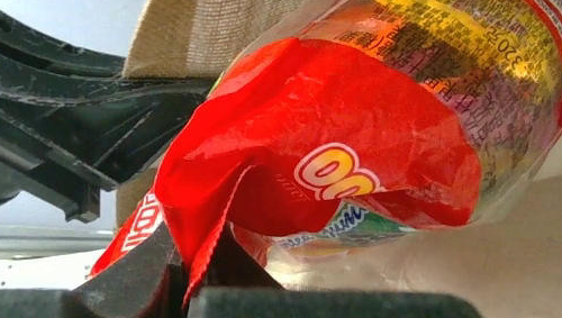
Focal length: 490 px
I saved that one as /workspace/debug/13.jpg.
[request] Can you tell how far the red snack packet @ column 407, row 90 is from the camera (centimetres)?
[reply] roughly 10.9 centimetres
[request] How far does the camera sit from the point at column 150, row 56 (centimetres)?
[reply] roughly 22.3 centimetres
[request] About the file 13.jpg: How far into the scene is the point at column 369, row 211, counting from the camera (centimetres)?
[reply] roughly 11.3 centimetres
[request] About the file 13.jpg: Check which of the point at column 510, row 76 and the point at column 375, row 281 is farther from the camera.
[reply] the point at column 375, row 281
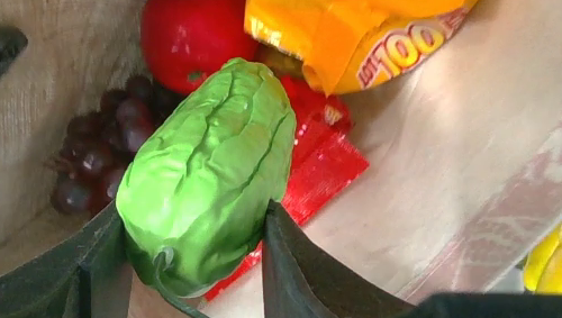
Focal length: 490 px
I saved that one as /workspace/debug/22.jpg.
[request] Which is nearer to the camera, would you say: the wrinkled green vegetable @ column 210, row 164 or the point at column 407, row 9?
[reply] the wrinkled green vegetable @ column 210, row 164
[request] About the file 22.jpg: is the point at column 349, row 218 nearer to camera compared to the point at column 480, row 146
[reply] no
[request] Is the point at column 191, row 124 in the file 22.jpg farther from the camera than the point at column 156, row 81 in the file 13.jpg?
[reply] no
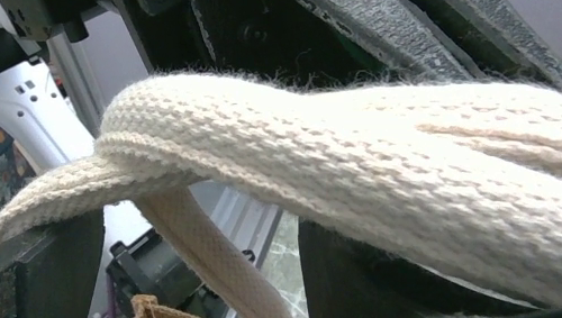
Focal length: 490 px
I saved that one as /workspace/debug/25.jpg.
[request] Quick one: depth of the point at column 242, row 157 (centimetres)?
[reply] roughly 7.4 centimetres
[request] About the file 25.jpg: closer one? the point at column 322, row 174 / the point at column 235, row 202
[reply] the point at column 322, row 174
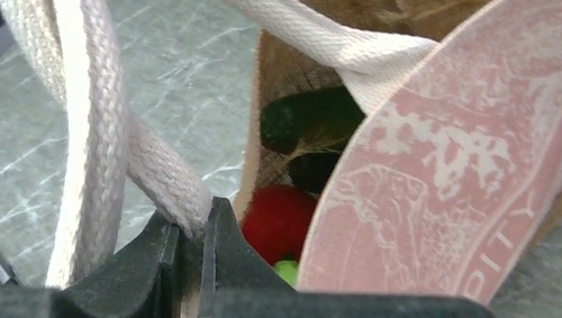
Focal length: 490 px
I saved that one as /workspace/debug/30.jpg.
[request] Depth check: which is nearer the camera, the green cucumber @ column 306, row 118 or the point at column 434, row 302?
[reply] the point at column 434, row 302
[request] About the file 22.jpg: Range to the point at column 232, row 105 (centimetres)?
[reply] roughly 14.0 centimetres
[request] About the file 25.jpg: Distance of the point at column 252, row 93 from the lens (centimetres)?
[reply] roughly 7.6 centimetres
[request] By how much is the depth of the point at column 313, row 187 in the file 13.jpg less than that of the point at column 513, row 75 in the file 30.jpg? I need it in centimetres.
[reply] 11.7 centimetres
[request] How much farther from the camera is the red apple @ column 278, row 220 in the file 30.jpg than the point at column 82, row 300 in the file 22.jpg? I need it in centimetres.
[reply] 26.6 centimetres
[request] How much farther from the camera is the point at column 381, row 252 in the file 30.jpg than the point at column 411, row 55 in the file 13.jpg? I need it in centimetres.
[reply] 9.7 centimetres
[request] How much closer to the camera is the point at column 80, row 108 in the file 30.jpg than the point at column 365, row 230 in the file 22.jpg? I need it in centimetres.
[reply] 15.5 centimetres
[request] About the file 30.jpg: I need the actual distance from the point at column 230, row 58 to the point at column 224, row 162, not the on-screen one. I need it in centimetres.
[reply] roughly 11.6 centimetres
